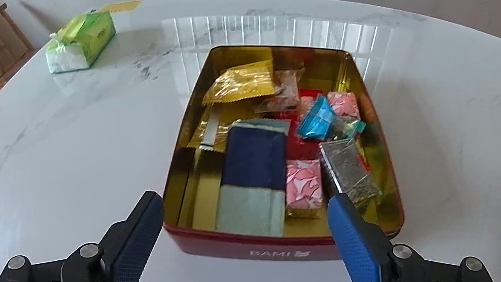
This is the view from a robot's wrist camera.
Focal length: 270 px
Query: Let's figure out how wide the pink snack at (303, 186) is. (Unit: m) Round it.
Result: I'd say 0.03 m.
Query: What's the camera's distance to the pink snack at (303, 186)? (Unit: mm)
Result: 214 mm, roughly.
